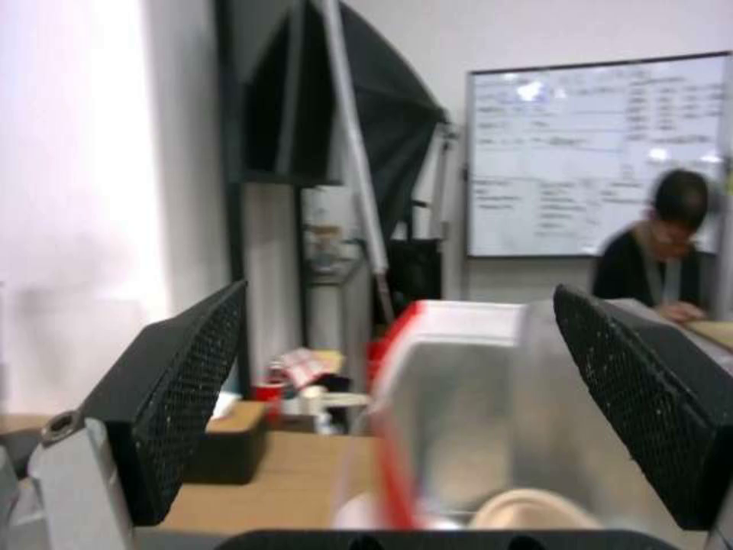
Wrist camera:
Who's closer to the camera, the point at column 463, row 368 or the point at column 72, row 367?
The point at column 463, row 368

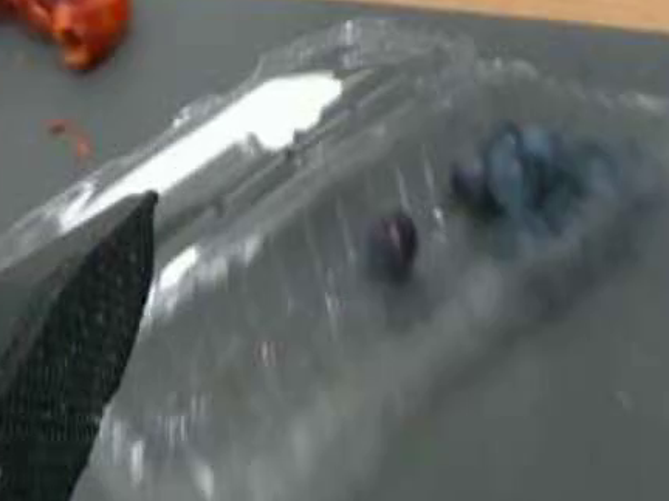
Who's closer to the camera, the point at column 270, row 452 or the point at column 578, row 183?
The point at column 270, row 452

